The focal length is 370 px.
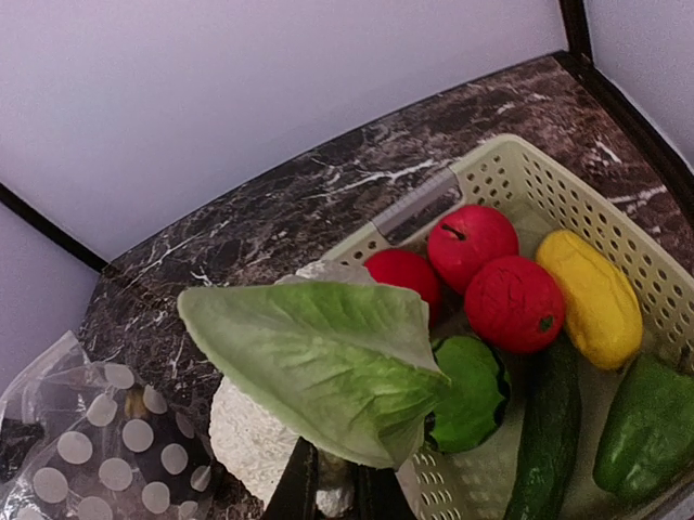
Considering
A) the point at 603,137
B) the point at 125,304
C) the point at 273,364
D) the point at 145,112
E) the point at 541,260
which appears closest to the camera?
the point at 273,364

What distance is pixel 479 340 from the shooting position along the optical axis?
0.230m

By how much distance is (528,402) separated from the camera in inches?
8.50

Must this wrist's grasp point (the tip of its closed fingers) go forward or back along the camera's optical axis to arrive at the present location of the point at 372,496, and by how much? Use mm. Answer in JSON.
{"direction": "back", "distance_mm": 30}

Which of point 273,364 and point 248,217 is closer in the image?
point 273,364

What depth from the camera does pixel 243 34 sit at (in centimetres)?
46.1

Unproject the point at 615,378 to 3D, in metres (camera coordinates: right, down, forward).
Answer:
(0.193, 0.082, 0.199)

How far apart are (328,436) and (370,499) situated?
0.055ft

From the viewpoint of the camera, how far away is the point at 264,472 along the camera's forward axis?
12.4cm

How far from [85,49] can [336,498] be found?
0.688m

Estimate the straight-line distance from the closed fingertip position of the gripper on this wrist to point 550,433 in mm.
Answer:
168

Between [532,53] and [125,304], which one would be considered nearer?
[532,53]

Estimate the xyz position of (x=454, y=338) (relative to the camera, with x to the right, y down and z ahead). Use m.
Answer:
(0.076, 0.050, 0.229)

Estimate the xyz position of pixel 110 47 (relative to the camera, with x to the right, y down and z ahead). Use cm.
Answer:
(-36.4, -34.3, 45.1)

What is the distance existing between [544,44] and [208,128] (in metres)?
0.573

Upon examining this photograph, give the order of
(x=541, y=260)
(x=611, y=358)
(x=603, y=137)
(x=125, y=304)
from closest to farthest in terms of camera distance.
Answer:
(x=611, y=358) < (x=541, y=260) < (x=603, y=137) < (x=125, y=304)

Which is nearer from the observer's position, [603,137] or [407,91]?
[603,137]

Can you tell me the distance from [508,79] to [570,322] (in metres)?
0.386

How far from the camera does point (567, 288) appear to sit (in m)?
0.219

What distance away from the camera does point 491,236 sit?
260mm

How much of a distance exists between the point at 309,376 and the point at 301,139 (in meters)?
0.585

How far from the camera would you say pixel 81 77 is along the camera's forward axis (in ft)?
1.593

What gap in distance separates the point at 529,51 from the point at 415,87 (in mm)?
196

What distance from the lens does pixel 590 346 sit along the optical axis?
0.202 meters

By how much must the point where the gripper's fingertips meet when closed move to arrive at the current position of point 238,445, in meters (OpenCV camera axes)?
(-0.040, 0.023, 0.040)

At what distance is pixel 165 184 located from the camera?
693 mm

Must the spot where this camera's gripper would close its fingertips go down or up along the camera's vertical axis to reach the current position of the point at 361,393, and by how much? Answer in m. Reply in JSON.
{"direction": "up", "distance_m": 0.022}
